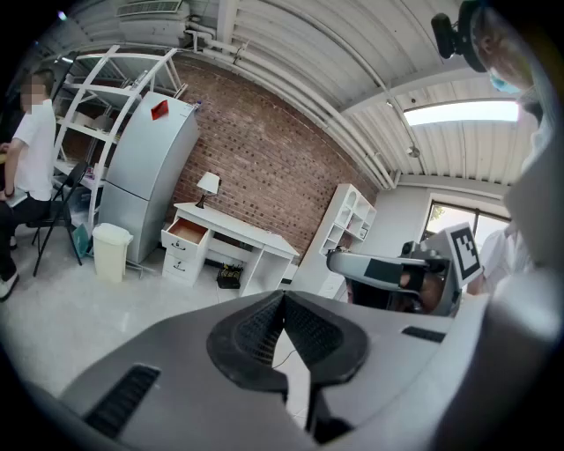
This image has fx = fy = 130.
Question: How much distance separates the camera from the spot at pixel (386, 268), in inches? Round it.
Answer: Estimated at 4 inches.

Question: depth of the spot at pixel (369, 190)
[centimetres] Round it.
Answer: About 267 centimetres.

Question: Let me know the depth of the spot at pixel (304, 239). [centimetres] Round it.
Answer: It's about 223 centimetres away.

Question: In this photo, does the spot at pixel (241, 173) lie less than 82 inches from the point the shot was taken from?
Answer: yes

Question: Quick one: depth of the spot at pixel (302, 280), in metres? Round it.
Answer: 2.07 metres or so.

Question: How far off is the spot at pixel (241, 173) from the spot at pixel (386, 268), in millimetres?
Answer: I get 1787 millimetres.

